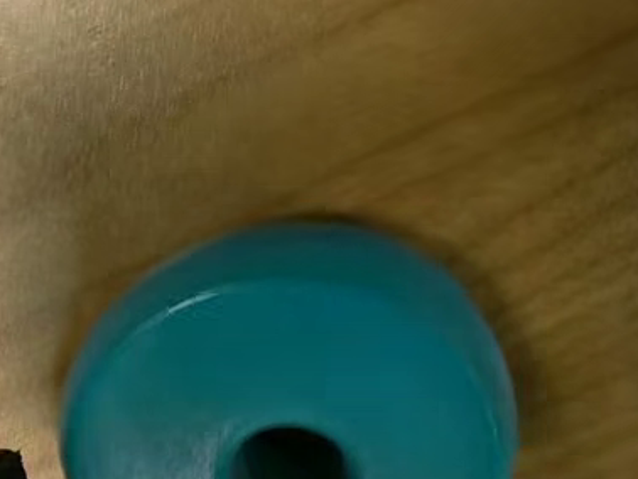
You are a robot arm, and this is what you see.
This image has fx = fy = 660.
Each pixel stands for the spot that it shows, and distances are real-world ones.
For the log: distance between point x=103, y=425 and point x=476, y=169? 58 millimeters
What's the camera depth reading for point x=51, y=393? 102 millimeters
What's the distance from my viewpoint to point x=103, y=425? 81 millimeters
